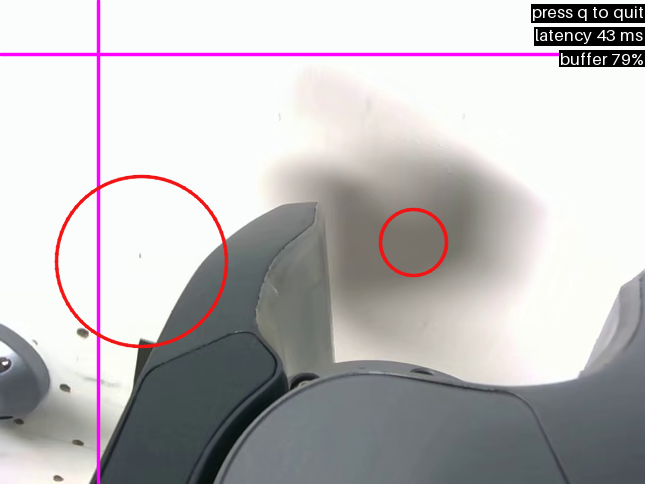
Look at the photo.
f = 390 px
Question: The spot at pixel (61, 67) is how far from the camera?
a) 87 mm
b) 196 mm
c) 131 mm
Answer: b)

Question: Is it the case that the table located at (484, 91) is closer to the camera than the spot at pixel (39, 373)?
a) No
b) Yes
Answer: b)

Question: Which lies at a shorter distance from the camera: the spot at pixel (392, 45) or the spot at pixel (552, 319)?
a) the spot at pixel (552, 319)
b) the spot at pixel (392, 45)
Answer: b)

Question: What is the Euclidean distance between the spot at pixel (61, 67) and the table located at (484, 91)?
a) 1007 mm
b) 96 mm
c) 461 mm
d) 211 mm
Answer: d)

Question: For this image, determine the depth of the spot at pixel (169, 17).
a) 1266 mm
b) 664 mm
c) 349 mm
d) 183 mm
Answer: d)

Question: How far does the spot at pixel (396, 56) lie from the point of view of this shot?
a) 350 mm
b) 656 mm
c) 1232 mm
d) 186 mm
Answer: d)

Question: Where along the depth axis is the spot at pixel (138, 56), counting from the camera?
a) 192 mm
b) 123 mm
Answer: a)

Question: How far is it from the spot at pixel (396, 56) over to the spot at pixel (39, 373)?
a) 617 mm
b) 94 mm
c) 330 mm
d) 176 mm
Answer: c)

